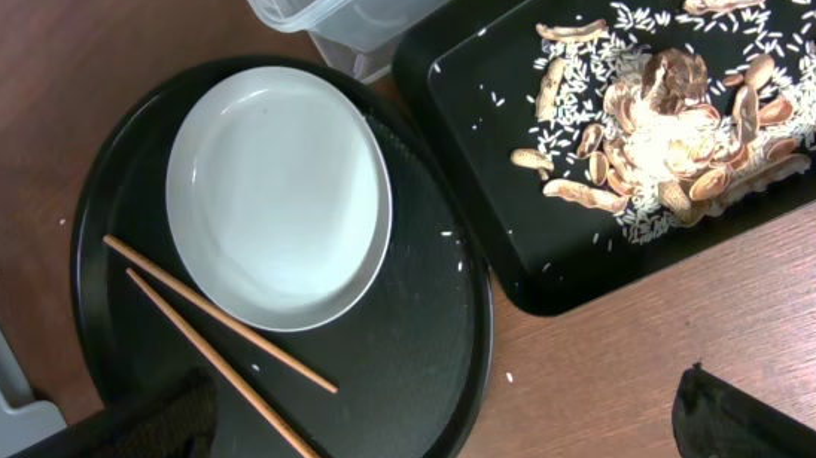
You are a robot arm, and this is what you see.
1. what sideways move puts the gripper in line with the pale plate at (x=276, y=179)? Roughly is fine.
The left/right gap between the gripper fingers and the pale plate measures 126 millimeters to the left.
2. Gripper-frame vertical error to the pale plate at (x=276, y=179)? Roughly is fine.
In gripper coordinates, the vertical correction needed to align with the pale plate at (x=276, y=179) is 55 millimeters down.
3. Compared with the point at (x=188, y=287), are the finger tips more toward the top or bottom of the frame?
The finger tips are closer to the bottom edge than the point at (x=188, y=287).
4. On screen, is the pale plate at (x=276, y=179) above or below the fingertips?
The pale plate at (x=276, y=179) appears above the fingertips in the camera image.
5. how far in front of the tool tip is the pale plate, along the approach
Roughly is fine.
Along the gripper's pointing direction, the pale plate lies ahead of the fingertips by 266 millimeters.
